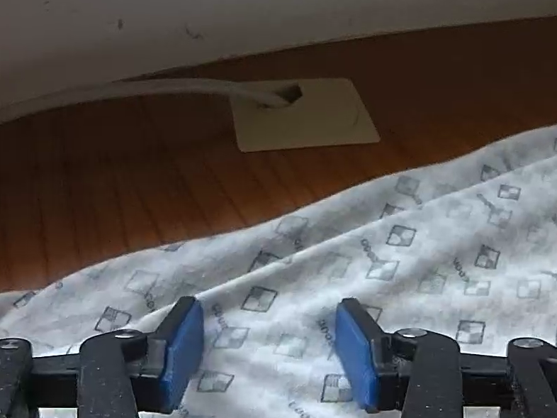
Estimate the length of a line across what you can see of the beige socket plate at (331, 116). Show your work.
Actual size ~ 6.8 cm
Edges: (233, 118), (365, 108)
Size in the image = sqrt((365 - 233)**2 + (118 - 108)**2) = 132 px
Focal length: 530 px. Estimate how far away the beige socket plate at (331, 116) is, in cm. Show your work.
Distance from the camera = focal length * actual size / size in the image = 530 * 6.8 / 132 = 27.3 cm
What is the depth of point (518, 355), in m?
0.088
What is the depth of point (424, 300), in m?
0.175
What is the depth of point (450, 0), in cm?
33.4
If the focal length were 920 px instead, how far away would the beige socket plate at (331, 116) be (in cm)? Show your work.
Distance from the camera = focal length * actual size / size in the image = 920 * 6.8 / 132 = 47.4 cm
